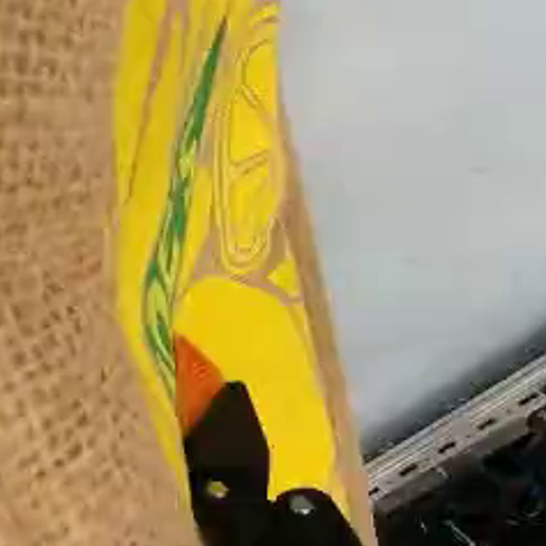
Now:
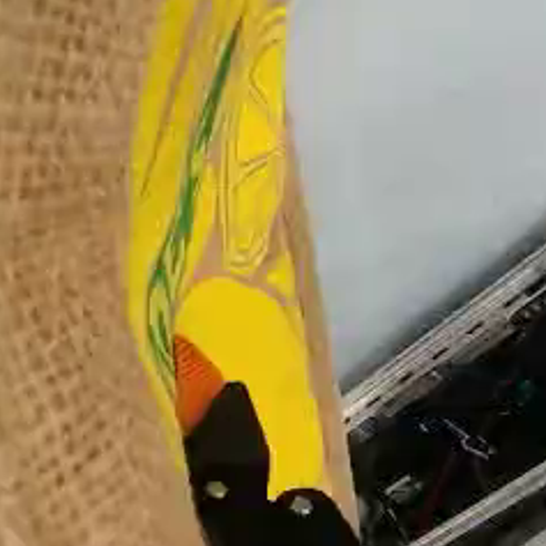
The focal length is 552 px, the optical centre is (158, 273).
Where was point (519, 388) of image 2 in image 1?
[531, 495]
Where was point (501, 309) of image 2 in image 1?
[516, 407]
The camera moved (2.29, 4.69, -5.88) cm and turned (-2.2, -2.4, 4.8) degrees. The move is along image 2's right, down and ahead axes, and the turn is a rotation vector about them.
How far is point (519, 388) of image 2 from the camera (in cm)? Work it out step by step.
In image 1: (531, 495)
Lens distortion: small
With the camera's turn undone = (531, 495) rotated by (2.2, 2.4, -4.8) degrees = (577, 444)
Shift in x = 577 − 519 = 58 px
Pixels from centre = 577 − 158 = 419 px
Depth = (focal length × move right − pixels from centre × move ahead) / shift = (552 × 2.29 − 419 × (-5.88)) / 58 = (1264.08 − (-2463.72)) / 58 = 3727.8 / 58 = 64.3 cm
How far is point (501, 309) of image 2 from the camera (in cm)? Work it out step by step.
In image 1: (516, 407)
Lens distortion: small
With the camera's turn undone = (516, 407) rotated by (2.2, 2.4, -4.8) degrees = (556, 356)
Shift in x = 556 − 501 = 55 px
Pixels from centre = 556 − 158 = 398 px
Depth = (focal length × move right − pixels from centre × move ahead) / shift = (552 × 2.29 − 398 × (-5.88)) / 55 = (1264.08 − (-2340.24)) / 55 = 3604.32 / 55 = 65.5 cm
